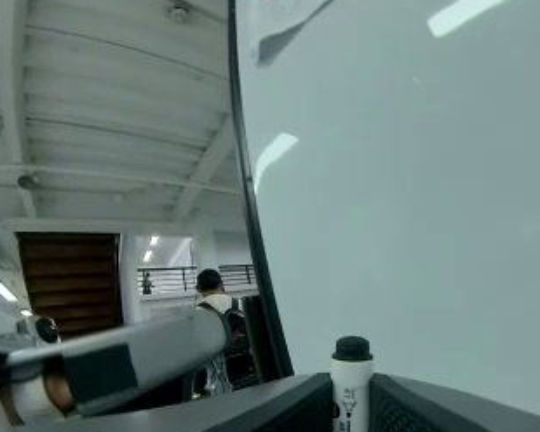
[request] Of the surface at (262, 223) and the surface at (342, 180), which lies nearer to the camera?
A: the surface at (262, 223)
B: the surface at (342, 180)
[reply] B
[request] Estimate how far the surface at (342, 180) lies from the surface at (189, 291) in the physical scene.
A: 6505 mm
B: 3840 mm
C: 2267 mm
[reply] B
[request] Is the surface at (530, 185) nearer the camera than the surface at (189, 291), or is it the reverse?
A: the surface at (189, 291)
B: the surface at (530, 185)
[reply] B
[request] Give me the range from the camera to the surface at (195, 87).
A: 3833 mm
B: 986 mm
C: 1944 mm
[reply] C
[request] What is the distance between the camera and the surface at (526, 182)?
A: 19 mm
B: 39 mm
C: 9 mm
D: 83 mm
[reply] D
